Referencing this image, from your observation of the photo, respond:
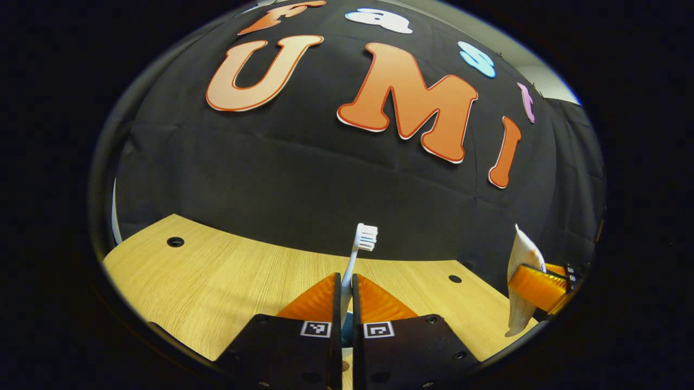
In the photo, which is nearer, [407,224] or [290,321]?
[290,321]

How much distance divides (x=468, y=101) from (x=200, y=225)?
969 mm

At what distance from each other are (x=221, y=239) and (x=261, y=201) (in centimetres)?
18.5

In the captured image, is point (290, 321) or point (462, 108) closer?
point (290, 321)

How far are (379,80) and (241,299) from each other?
629 millimetres

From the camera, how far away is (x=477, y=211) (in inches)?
20.37

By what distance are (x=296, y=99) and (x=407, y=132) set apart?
286 mm

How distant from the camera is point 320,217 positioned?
17.59 inches

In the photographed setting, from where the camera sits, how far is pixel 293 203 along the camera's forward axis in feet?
1.39

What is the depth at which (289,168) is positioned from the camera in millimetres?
391

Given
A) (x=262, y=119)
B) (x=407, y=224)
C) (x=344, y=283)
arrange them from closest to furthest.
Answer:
(x=344, y=283) → (x=262, y=119) → (x=407, y=224)

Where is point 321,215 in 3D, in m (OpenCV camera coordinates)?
(-0.065, 0.048, 0.445)

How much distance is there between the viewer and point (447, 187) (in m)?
0.46

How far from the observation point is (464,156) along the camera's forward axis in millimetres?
431

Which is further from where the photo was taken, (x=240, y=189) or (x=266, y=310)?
(x=240, y=189)

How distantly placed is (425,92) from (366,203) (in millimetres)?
396

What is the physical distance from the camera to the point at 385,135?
0.39 m

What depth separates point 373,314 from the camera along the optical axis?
0.08 m

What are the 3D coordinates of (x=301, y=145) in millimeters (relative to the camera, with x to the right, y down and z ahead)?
(-105, -140, 376)

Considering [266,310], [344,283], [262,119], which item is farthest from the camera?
[262,119]

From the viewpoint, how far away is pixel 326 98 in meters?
0.34

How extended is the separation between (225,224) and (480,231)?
3.065ft

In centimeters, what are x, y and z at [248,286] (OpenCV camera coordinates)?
(-20.2, 20.4, 27.1)
